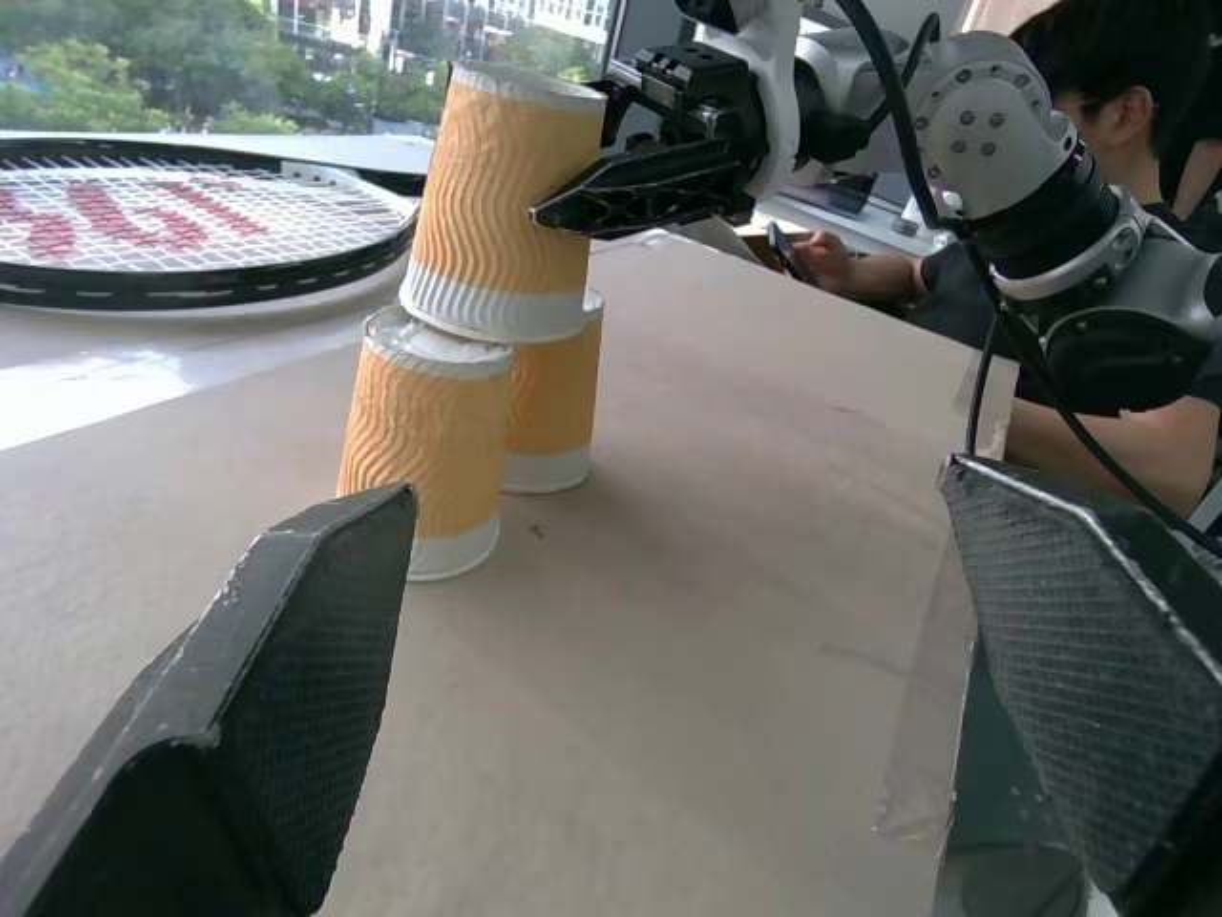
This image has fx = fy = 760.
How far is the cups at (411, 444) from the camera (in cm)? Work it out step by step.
Actual size: about 5.4 cm
Edge pixels: (343, 439), (505, 452)
Apparent size = sqrt((505 - 343)^2 + (452 - 439)^2) = 163 px
Depth = focal length * actual size / apparent size = 760 * 5.4 / 163 = 25.2 cm
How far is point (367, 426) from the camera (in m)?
0.241
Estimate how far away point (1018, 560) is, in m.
0.082
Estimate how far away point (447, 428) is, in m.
0.237
